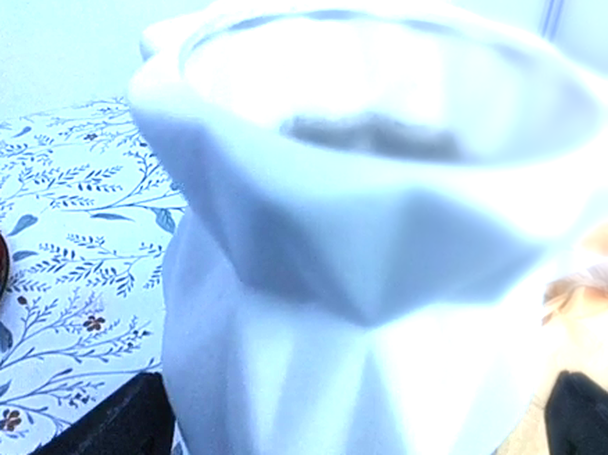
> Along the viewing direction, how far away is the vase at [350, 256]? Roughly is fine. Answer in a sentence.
It's about 4 cm away.
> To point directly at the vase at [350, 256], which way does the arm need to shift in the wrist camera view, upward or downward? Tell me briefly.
Up, toward the vase at [350, 256].
